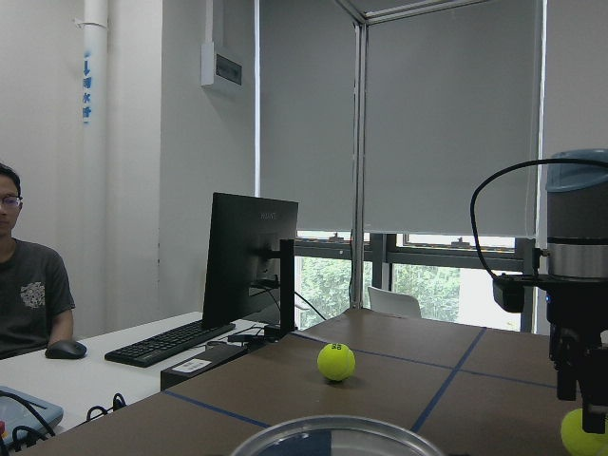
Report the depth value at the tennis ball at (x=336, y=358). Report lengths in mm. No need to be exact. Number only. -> 784
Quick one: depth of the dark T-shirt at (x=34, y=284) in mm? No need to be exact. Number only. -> 1589
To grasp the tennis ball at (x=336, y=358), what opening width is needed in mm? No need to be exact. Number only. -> 67
